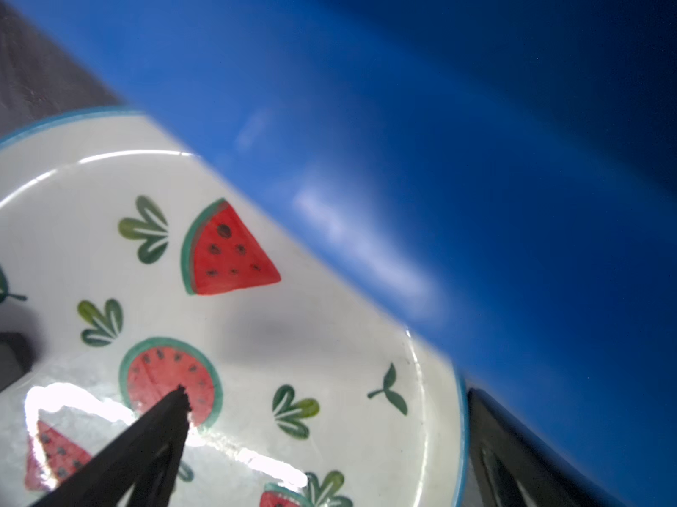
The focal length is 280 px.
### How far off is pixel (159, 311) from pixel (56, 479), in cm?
Around 8.2 centimeters.

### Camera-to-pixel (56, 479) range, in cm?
The depth is 11.3 centimeters.

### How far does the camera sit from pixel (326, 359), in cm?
I'd estimate 11.8 centimeters.

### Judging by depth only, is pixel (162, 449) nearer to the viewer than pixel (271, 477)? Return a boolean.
True

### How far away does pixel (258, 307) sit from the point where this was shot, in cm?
11.3 centimeters or so.

